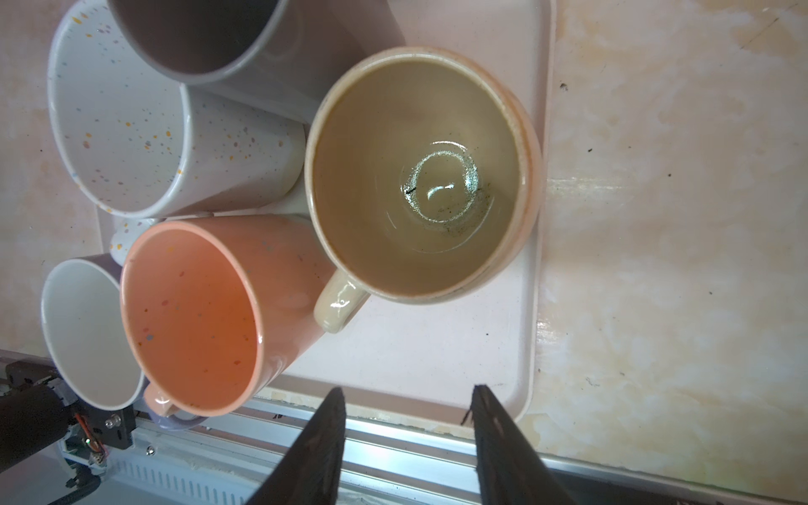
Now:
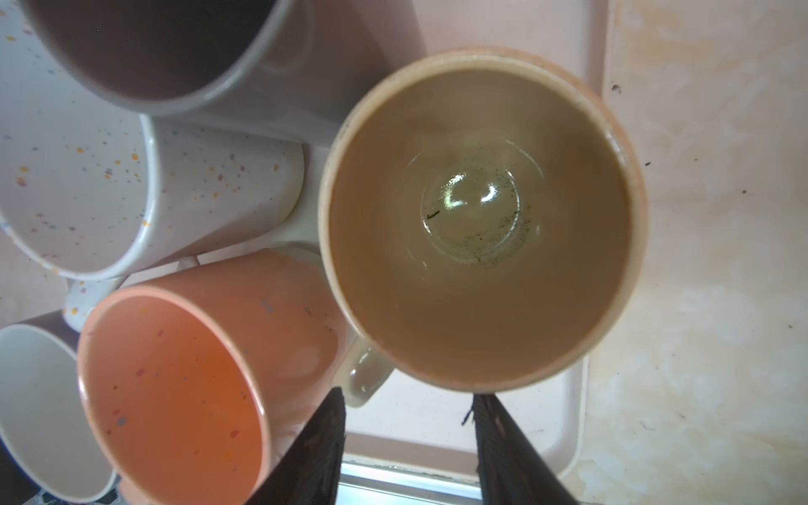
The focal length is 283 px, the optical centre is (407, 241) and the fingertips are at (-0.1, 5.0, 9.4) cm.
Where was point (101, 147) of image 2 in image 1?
[143, 124]
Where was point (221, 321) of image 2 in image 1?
[234, 250]
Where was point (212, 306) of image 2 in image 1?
[227, 240]
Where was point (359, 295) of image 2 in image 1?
[335, 233]
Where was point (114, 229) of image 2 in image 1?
[150, 187]
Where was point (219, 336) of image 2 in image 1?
[231, 260]
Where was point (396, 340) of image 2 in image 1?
[361, 268]
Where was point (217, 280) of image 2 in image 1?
[231, 226]
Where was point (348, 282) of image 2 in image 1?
[327, 223]
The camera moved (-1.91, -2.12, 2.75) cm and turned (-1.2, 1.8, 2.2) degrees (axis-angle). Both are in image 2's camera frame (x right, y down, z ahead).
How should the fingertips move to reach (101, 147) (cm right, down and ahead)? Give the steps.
In image 1: (143, 124)
Lens distortion: small, but non-square pixels can throw off triangulation
Depth by eye ~ 13.6 cm
Right of the camera ~ -14.8 cm
Down from the camera ~ -4.2 cm
Offset = (right, down, depth) - fingertips = (-14.8, -4.2, 13.6) - (-0.1, 5.0, 9.4) = (-14.7, -9.2, 4.2) cm
Would closing now pinch that exact spot? no
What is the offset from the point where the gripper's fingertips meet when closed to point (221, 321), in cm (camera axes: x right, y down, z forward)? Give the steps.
In image 1: (234, 250)
Lens distortion: small
Corrected for the turn = (234, 250) rotated by (1.2, -1.8, -2.2) degrees = (222, 251)
Parallax in y = 251 - 321 = -70 px
Pixels from centre = 251 - 241 = 10 px
Depth = (focal length * move down - pixels from centre * move ahead) / parallax = (283 * (-2.12) - 10 * 2.75) / (-70) = (-599.96 - 27.5) / (-70) = -627.46 / (-70) = 9.0 cm
Right of the camera = (x - centre x) * depth / focal length = (221 - 407) * 9.0 / 283 = -5.9 cm
Down from the camera = (y - centre y) * depth / focal length = (321 - 241) * 9.0 / 283 = 2.5 cm
Offset = (right, down, depth) - fingertips = (-5.9, 2.5, 9.0) - (-0.1, 5.0, 9.4) = (-5.8, -2.5, -0.4) cm
Would closing now pinch that exact spot? no
